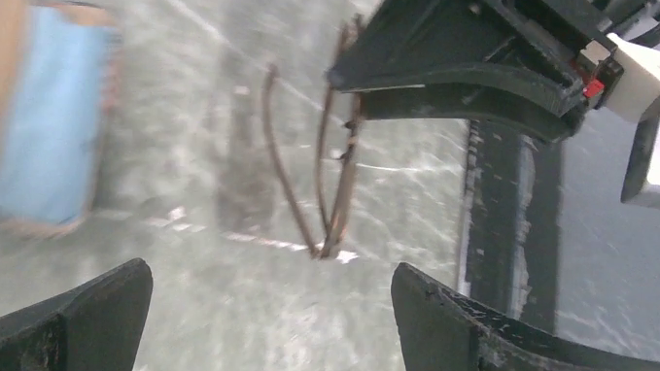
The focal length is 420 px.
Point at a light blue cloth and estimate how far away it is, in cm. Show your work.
Location: (46, 160)
Opposite edges: (34, 221), (74, 25)
Span in pixels = √((74 − 34)² + (221 − 25)²) = 200 px
True span ≈ 13.6 cm
Depth = focal length × true span ÷ span in pixels = 420 × 13.6 ÷ 200 = 28.6 cm
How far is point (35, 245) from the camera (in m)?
0.284
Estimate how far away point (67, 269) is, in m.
0.289
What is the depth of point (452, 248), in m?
0.391
